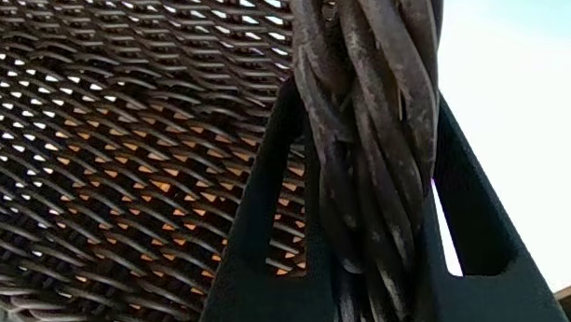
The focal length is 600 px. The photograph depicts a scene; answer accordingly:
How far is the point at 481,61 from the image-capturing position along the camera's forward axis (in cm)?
36.0

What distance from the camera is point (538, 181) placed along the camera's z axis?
39.8 cm

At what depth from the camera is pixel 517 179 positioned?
407 mm

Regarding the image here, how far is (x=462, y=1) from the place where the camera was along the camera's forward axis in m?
0.34

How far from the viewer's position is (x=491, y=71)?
1.185 feet

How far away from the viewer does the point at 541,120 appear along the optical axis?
36.7cm
